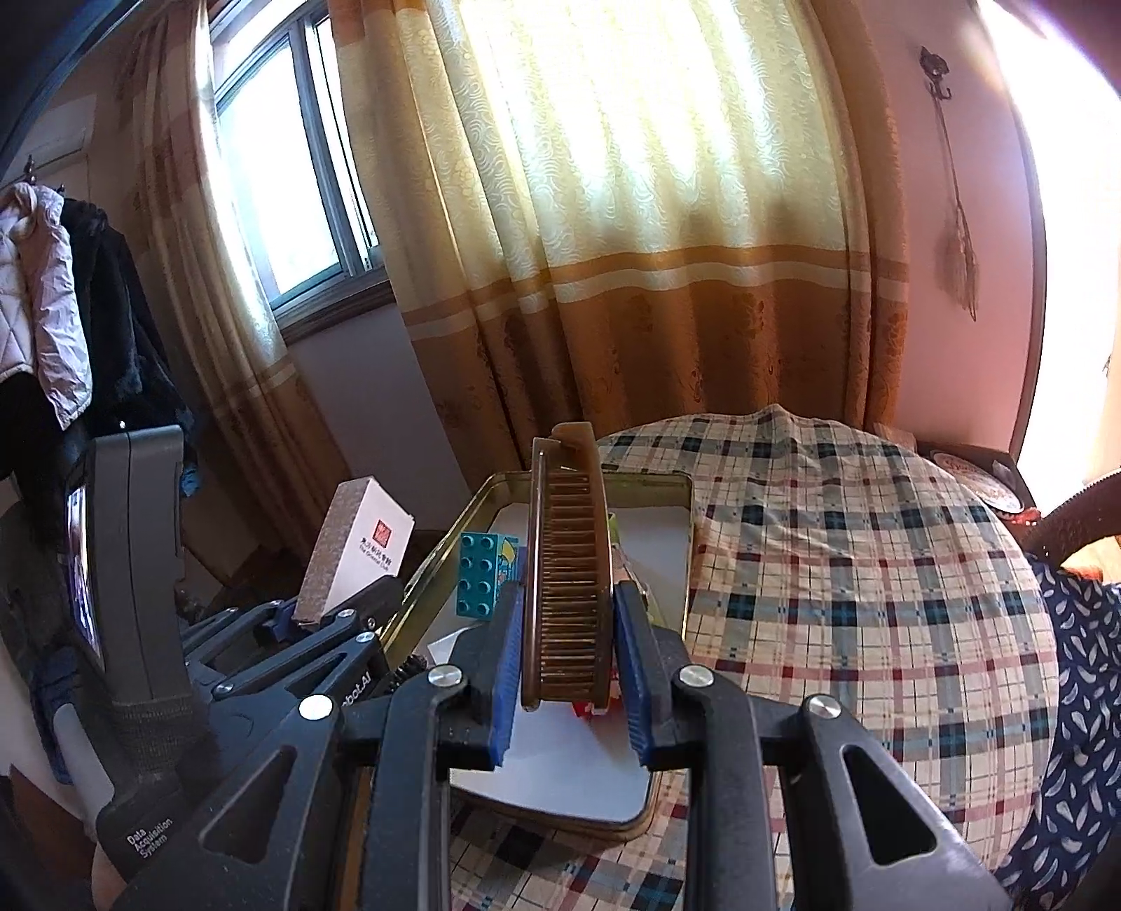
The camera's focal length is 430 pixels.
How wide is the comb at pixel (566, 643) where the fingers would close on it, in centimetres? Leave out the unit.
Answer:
2.4
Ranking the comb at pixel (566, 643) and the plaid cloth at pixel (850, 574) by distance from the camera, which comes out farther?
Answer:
plaid cloth
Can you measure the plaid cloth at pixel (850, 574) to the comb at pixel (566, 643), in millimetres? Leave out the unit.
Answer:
284
